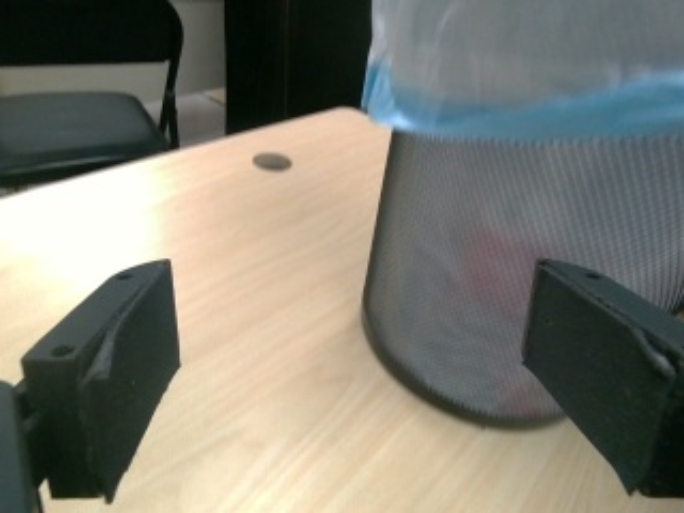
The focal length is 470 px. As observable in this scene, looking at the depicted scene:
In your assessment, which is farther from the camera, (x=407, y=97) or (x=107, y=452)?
(x=407, y=97)

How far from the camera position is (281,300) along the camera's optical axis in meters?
0.381

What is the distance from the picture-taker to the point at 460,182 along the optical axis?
242 mm

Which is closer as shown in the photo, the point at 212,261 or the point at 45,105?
the point at 212,261

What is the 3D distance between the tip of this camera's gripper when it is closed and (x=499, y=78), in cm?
12.9

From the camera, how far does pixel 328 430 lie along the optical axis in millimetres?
295

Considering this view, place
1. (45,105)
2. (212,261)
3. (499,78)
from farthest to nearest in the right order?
1. (45,105)
2. (212,261)
3. (499,78)

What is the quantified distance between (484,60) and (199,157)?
1.399 ft

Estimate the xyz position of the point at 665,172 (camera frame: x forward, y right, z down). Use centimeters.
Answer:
(19.9, 13.2, -3.4)

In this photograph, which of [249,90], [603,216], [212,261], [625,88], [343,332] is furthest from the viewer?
[249,90]

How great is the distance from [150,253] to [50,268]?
0.080 metres

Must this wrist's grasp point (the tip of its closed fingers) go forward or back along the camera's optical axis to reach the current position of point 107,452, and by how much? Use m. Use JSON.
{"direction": "back", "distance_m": 0.048}

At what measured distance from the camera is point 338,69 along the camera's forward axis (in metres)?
1.659

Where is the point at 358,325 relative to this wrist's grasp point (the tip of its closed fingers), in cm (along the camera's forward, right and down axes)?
(26.0, 1.1, 4.8)

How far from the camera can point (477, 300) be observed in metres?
0.264

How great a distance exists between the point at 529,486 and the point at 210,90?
6.348ft

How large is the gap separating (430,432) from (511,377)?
6.5cm

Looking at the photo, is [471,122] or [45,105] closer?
[471,122]

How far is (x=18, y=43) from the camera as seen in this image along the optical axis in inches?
31.17

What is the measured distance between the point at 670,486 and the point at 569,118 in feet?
0.470

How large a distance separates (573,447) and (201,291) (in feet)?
0.955

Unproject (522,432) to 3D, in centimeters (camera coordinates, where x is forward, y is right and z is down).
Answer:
(32.3, 12.1, 11.9)

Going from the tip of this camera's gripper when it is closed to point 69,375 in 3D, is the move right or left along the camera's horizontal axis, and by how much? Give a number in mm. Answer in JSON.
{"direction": "left", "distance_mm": 37}

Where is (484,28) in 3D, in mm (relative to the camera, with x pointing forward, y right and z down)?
(189, 56, -91)

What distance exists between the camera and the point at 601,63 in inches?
6.60

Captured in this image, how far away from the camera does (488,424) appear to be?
31.8 centimetres

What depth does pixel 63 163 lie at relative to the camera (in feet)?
3.097
